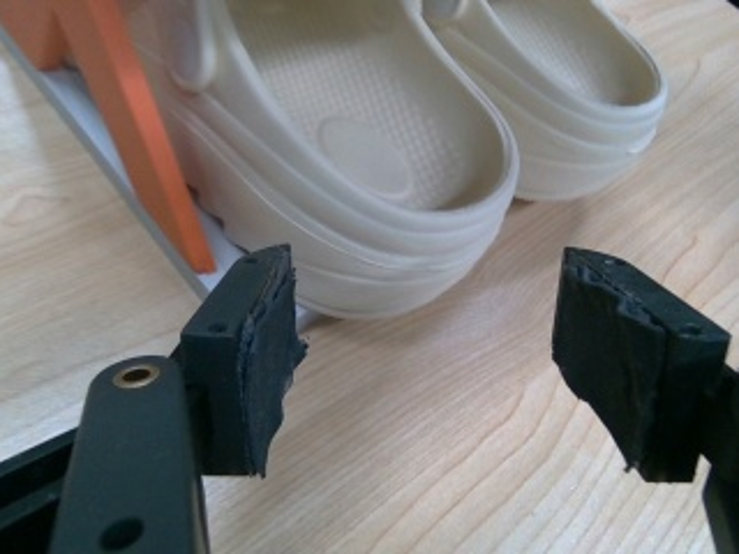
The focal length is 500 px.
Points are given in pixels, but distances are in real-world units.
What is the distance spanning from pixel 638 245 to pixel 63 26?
0.835 feet

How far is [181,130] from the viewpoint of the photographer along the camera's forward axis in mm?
158

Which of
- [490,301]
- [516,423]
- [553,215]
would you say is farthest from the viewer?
[553,215]

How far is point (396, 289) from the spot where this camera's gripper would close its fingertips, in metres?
0.04

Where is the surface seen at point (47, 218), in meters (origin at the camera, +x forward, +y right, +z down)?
(0.174, -0.112, -0.020)

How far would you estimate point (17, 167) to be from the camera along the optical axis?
0.18m

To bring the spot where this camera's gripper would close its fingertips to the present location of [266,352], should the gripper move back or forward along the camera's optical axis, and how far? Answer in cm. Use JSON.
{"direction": "back", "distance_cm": 2.9}

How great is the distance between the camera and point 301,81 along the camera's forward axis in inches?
7.24

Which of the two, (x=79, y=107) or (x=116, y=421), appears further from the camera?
(x=79, y=107)

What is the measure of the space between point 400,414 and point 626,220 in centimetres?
17.0

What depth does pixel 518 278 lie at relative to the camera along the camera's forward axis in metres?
0.22

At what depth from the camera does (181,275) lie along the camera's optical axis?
0.578 feet

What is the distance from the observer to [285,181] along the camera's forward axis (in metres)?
0.14

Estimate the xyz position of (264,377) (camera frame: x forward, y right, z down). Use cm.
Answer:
(8.2, -1.7, 1.6)

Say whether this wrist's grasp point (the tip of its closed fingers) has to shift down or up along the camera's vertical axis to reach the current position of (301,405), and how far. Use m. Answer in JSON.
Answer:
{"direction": "down", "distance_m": 0.040}

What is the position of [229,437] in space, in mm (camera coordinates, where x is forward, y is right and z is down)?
(75, -21, 24)

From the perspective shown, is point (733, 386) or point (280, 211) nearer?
point (733, 386)

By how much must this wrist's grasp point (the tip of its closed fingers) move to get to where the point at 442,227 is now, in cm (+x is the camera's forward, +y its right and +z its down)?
(2.4, 0.8, -1.5)

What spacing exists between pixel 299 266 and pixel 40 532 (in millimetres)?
97

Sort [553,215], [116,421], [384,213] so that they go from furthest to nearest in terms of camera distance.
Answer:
[553,215], [384,213], [116,421]

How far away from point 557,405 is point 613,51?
156 millimetres

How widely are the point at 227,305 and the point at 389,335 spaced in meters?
0.11

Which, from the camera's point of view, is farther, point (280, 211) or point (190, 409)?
point (280, 211)

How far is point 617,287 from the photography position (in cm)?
8.5

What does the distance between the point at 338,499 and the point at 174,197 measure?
4.08 inches

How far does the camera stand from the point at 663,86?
201 millimetres

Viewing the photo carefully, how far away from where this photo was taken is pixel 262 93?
137mm
